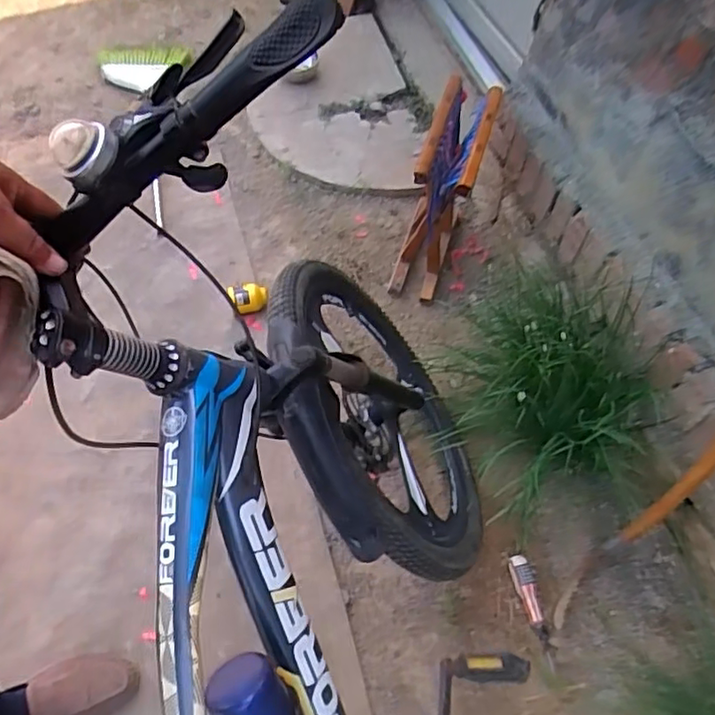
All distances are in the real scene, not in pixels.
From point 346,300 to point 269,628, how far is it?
1.975 ft

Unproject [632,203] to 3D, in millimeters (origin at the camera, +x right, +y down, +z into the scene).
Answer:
(466, -260, 1015)

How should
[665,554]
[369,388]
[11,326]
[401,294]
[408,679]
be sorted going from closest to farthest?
1. [11,326]
2. [369,388]
3. [408,679]
4. [665,554]
5. [401,294]

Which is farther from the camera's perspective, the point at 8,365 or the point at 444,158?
the point at 444,158

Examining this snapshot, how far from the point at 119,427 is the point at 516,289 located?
2.793 ft

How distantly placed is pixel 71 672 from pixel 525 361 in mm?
878

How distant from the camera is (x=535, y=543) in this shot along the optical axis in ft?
3.526

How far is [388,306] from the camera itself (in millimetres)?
1330

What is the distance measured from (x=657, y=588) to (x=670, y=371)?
38.3cm

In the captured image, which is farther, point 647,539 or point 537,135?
point 537,135

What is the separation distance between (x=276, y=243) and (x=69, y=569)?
31.40 inches

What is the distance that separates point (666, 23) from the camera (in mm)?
869

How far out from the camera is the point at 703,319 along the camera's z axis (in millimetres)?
925

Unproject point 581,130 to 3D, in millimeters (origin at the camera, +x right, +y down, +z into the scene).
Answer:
(411, -416, 1098)

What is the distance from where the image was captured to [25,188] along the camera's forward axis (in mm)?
442

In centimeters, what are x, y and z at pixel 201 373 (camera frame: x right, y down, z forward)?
(-13.8, 1.5, 53.1)

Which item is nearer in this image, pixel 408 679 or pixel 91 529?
pixel 408 679

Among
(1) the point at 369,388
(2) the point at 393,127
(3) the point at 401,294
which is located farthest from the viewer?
(2) the point at 393,127

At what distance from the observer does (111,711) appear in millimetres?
908

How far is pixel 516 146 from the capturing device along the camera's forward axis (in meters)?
1.241

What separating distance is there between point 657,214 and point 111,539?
1.067m

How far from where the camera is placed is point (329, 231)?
1464 millimetres

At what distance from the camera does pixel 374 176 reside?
1468 millimetres
